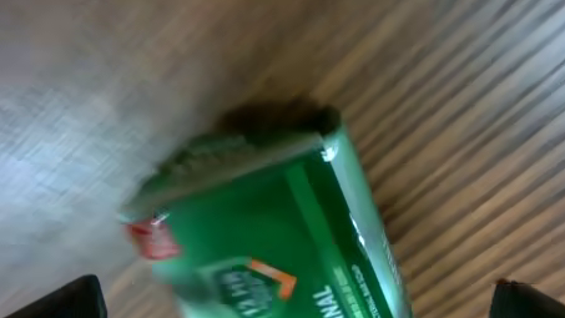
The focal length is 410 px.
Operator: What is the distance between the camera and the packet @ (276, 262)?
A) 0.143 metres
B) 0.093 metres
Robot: B)
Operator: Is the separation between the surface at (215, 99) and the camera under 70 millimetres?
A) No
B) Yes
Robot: A)
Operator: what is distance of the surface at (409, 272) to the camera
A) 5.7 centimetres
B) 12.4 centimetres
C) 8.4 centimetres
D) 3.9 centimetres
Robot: B)
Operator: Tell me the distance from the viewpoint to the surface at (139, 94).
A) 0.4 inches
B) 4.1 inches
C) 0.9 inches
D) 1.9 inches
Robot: B)
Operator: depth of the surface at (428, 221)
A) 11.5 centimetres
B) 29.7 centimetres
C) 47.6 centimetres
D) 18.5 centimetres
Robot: A)
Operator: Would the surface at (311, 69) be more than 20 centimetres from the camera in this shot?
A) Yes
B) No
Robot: B)
